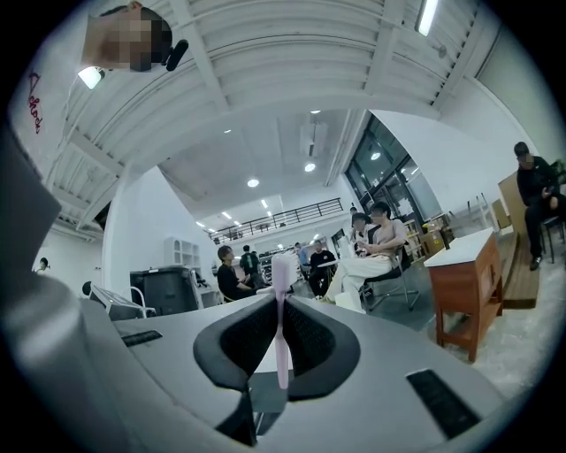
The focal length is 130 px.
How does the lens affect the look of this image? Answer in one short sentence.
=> The wide fisheye lens bends straight lines and leaves dark corners around the view.
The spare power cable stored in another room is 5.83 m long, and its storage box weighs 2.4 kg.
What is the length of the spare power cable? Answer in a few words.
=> 5.83 m
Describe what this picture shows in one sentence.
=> A gripper with black jaws holds a slim pale pink object in a large white-walled room where several people are sitting.
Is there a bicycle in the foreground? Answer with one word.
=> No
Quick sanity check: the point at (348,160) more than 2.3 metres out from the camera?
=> Yes.
